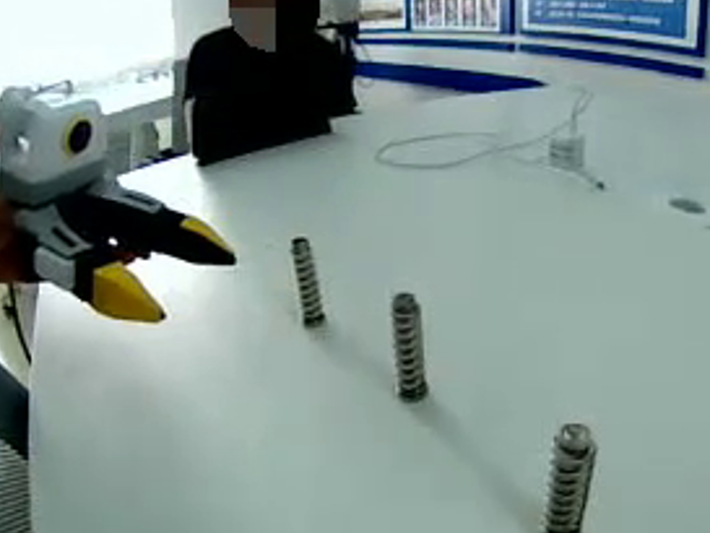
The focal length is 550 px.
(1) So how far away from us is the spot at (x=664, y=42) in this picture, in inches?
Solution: 79.5in
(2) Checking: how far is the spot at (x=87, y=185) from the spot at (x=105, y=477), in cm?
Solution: 20.3cm
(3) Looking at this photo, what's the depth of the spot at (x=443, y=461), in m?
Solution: 0.237m
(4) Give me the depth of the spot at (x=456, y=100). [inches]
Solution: 43.0in
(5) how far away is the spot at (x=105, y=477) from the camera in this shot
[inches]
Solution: 10.0in
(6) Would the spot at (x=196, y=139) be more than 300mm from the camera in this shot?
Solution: yes
